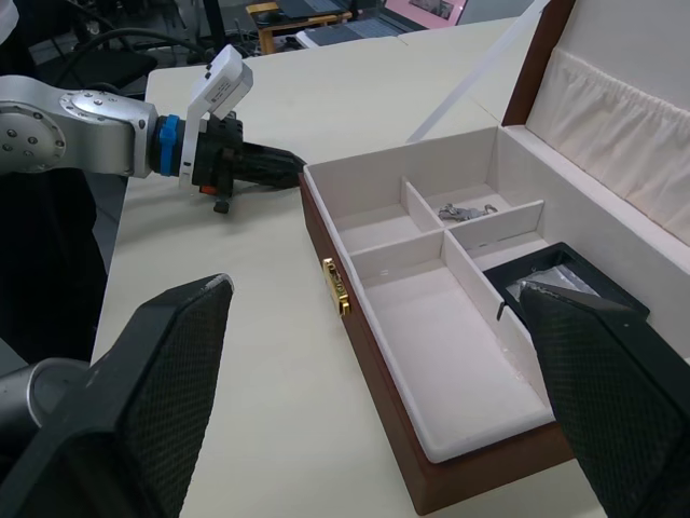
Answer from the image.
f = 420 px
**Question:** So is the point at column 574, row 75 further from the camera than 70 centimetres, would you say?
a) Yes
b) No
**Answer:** b)

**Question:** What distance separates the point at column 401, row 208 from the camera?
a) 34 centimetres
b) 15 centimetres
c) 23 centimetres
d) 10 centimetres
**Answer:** a)

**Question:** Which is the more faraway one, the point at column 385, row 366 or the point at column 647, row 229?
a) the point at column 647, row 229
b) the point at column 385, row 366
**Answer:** a)

